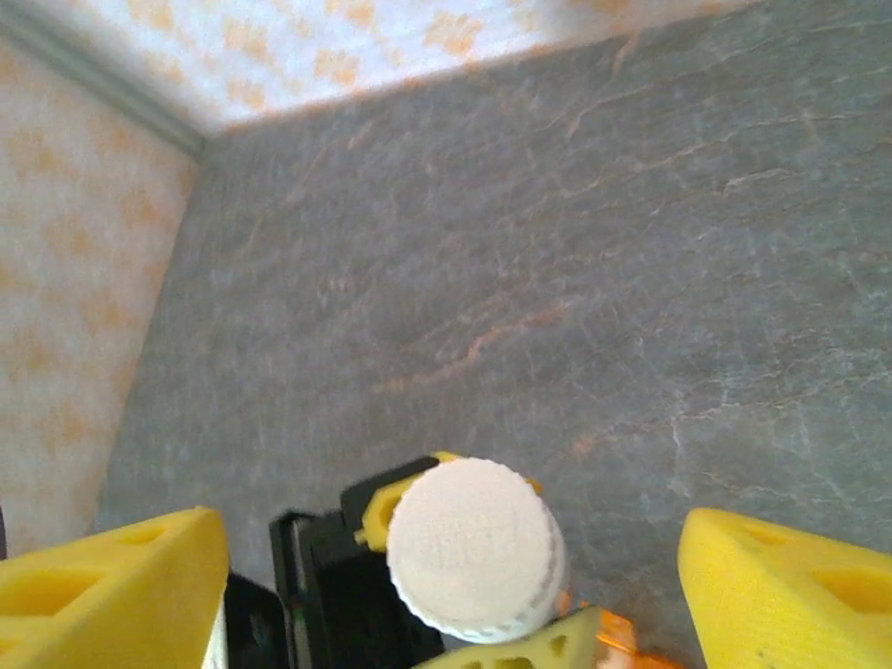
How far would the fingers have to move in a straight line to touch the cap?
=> 4.0 cm
